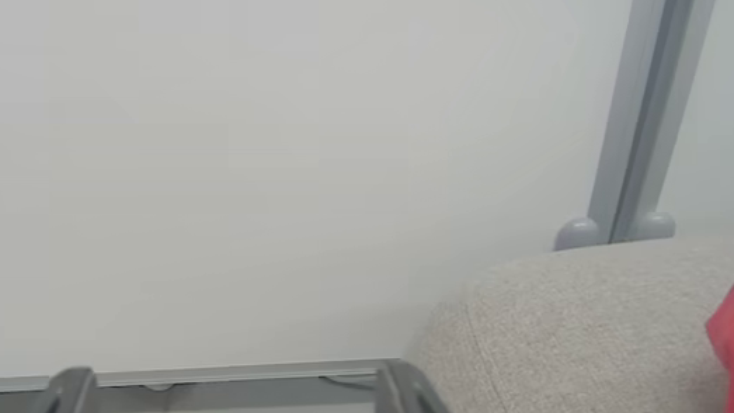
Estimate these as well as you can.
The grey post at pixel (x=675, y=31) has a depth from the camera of 27.5in.
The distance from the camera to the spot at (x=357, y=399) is 33.5in.
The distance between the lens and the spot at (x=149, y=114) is 25.2in.
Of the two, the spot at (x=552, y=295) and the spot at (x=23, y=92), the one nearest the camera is the spot at (x=552, y=295).
